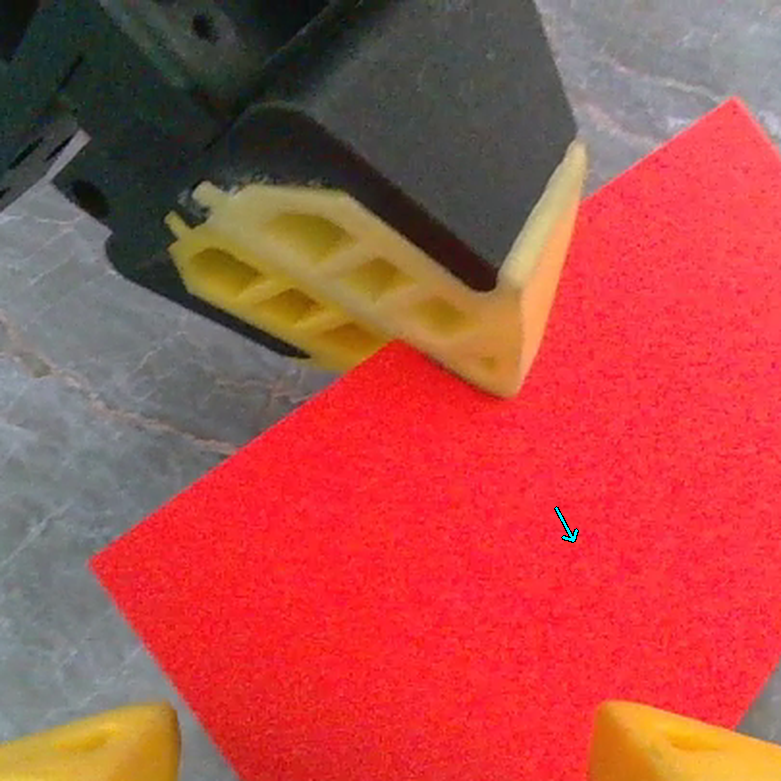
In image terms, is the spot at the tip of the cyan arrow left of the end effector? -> no
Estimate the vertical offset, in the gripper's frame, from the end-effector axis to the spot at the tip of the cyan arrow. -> up: 6 millimeters
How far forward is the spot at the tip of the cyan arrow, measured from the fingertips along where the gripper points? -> around 36 millimeters
